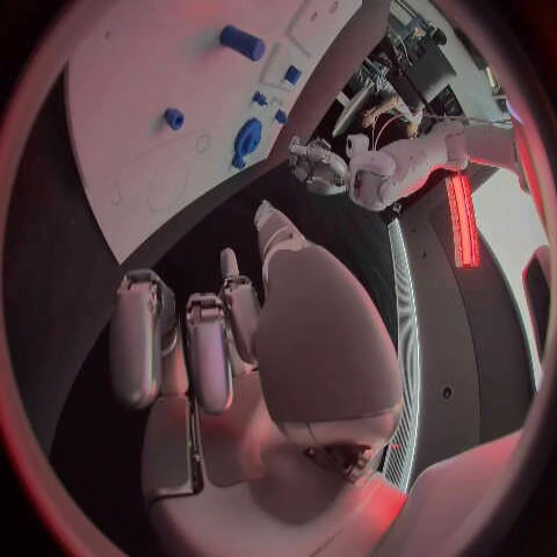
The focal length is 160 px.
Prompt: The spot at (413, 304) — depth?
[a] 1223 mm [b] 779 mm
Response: [a] 1223 mm

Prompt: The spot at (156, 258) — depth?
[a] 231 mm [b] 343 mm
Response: [a] 231 mm

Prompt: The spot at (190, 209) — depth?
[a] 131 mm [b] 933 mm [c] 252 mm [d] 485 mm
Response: [c] 252 mm

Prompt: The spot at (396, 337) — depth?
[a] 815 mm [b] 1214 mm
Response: [b] 1214 mm

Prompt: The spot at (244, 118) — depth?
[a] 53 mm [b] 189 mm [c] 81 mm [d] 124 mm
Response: [b] 189 mm

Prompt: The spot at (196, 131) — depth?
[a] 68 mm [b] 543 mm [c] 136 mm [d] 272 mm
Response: [c] 136 mm

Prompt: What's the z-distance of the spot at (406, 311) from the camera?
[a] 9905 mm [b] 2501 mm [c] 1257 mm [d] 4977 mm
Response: [c] 1257 mm

